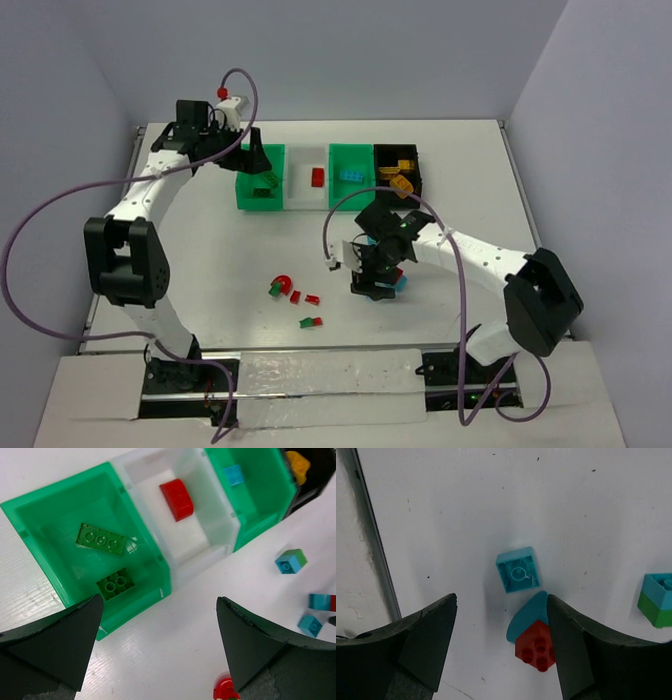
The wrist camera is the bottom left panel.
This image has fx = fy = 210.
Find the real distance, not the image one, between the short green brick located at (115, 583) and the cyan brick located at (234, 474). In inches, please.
10.6 inches
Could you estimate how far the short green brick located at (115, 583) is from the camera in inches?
11.3 inches
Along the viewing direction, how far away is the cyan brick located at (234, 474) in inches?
13.7 inches
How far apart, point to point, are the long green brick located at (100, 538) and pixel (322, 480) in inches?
16.2 inches
